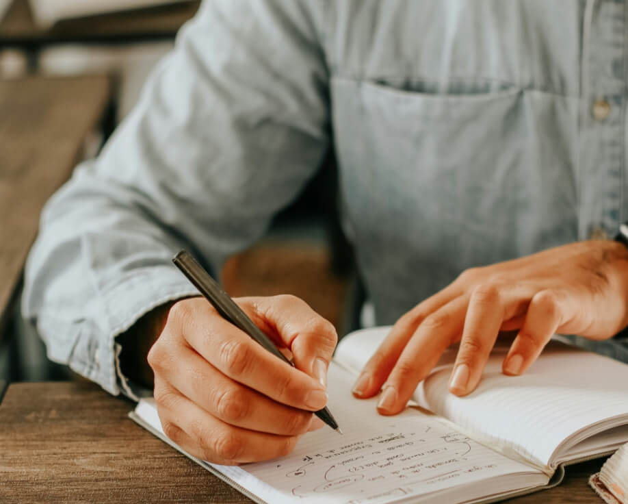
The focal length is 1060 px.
1. Does pixel (611, 206) appear deeper in the image than the rolled sleeve cuff?
yes
2. Say which is nearer to the lens: the shirt pocket or the black pen seen at (234, 313).
the black pen
3. What is the depth value of pixel (587, 309)? Report lengths in centimeters.
~56.3 centimetres
4. Pixel (160, 81) — depth? Report lengths in centimeters.
~78.3 centimetres
5. Depth estimate for pixel (394, 235), please. Report lengths in centimeters.
~77.9 centimetres
6. How far would I have to move to get from the shirt pocket seen at (455, 172) to the rolled sleeve cuff seen at (109, 324) in a straight line? Report lengths in centimeters.
~28.5 centimetres
7. Distance between pixel (394, 235) and the black pen seen at (234, 313) please
Report lengths in centimeters.
~31.6 centimetres
